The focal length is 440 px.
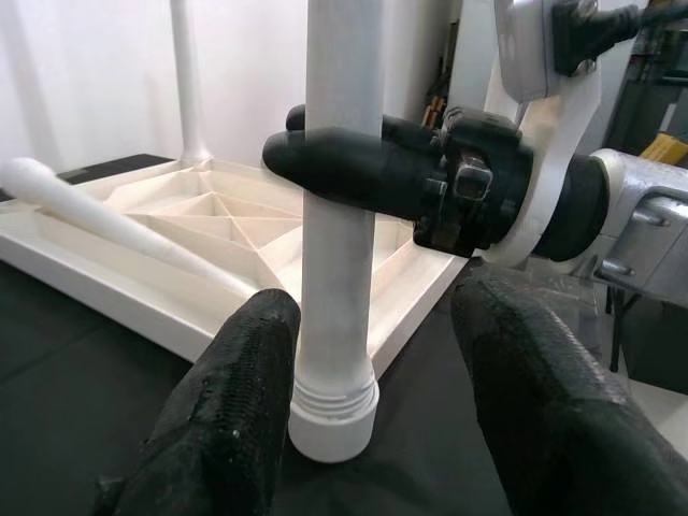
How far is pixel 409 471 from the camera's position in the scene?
271 millimetres

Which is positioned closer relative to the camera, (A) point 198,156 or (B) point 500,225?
(B) point 500,225

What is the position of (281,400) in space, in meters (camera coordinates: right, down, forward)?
(-0.012, 0.026, 0.079)

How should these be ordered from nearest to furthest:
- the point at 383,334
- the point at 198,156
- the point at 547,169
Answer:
the point at 547,169
the point at 383,334
the point at 198,156

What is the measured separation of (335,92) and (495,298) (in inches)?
5.36

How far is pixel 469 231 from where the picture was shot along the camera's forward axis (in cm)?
19.3

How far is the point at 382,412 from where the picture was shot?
1.027ft

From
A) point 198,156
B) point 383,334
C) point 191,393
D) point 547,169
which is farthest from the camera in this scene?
point 198,156

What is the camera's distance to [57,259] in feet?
1.34

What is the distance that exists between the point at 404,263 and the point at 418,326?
0.08 meters

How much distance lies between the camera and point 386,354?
34.0 cm

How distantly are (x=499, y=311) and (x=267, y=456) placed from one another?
46 millimetres

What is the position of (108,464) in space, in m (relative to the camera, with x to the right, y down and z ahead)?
(-0.141, 0.125, 0.261)

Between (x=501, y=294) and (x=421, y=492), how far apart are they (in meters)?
0.22

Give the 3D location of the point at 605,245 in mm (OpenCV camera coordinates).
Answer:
(115, -4, 194)

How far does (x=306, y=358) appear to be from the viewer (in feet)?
0.86

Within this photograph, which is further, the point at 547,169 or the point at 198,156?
the point at 198,156

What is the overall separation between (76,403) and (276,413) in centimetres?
29.4

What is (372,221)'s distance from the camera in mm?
223

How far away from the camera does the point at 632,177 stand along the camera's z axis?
0.18m

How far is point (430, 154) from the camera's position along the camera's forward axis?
0.20 metres

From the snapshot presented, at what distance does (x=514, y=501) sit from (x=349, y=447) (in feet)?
0.71

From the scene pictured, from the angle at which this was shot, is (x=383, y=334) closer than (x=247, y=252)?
Yes
